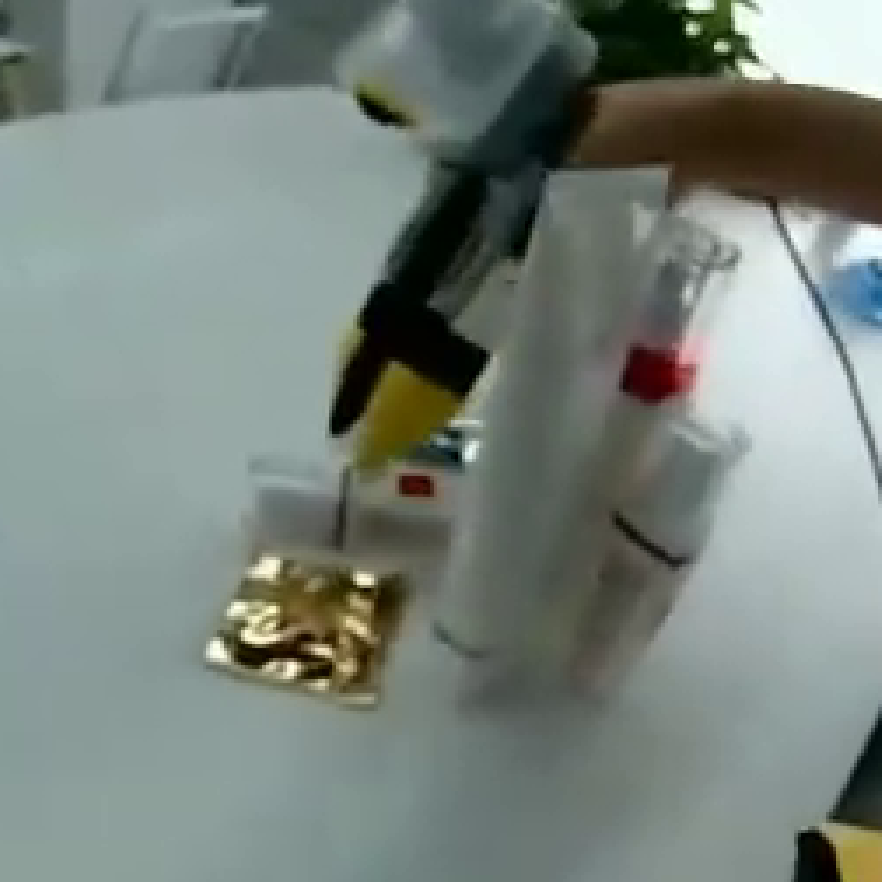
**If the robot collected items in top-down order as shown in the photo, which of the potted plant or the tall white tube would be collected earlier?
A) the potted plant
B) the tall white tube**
A

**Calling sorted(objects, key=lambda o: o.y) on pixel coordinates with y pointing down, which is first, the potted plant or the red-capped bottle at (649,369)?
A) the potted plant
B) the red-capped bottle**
A

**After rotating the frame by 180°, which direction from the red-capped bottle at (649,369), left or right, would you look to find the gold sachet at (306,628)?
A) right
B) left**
A

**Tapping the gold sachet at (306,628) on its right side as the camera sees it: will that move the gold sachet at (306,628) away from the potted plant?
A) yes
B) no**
A

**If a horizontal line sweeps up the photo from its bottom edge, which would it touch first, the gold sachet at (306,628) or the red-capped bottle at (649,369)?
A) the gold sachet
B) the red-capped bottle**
A

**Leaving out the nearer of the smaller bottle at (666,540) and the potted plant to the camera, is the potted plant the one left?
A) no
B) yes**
B

